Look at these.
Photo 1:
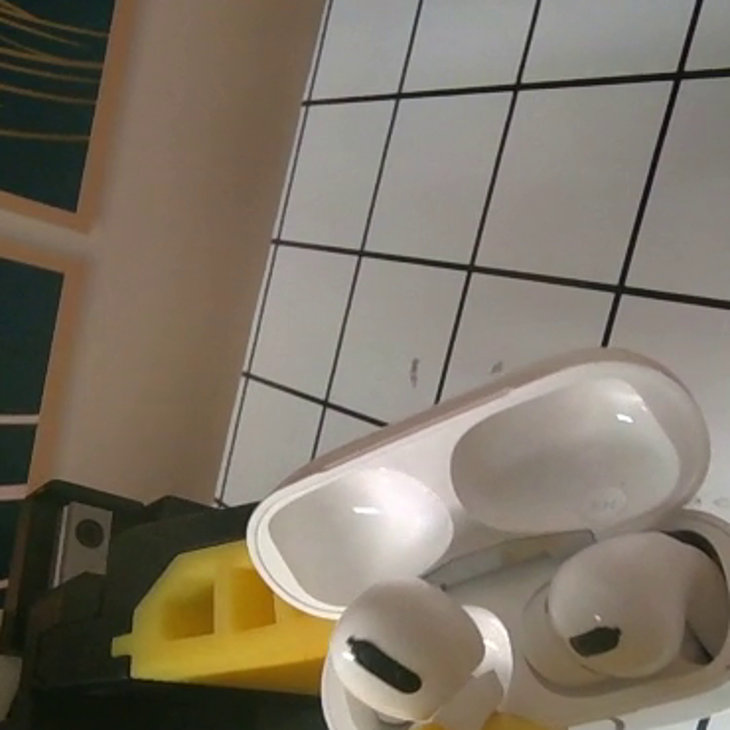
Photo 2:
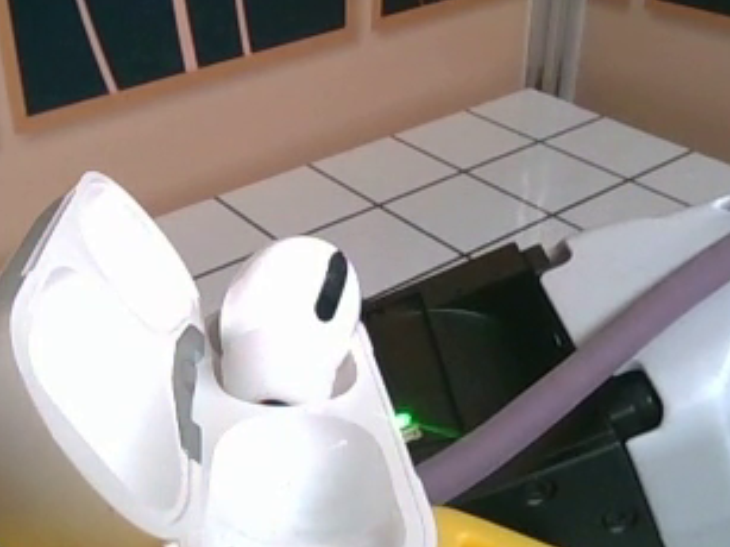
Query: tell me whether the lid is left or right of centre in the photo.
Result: Left.
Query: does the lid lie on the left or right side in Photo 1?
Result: Right.
